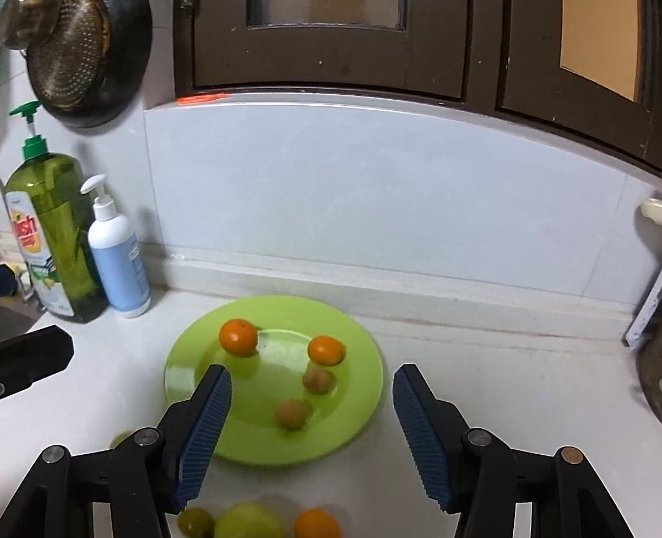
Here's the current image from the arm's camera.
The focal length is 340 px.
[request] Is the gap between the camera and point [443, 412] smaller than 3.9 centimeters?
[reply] No
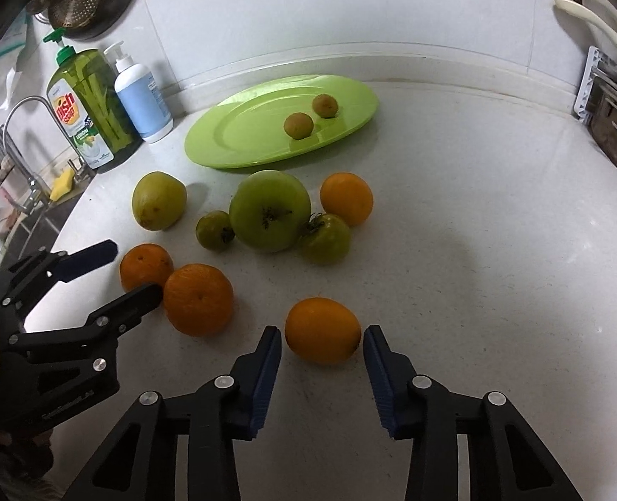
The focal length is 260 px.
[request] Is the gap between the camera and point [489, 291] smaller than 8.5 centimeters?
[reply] No
